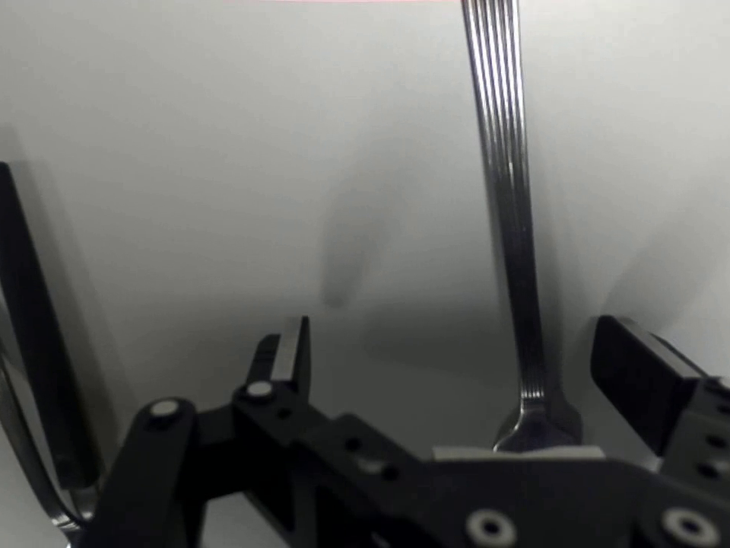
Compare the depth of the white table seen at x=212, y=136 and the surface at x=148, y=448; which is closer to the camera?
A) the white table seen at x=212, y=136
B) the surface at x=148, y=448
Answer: B
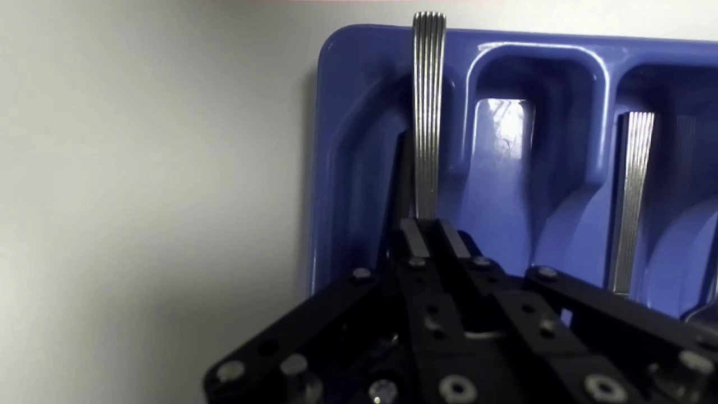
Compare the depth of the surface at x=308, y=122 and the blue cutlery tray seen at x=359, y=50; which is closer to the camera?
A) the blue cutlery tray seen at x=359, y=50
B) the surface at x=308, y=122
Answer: A
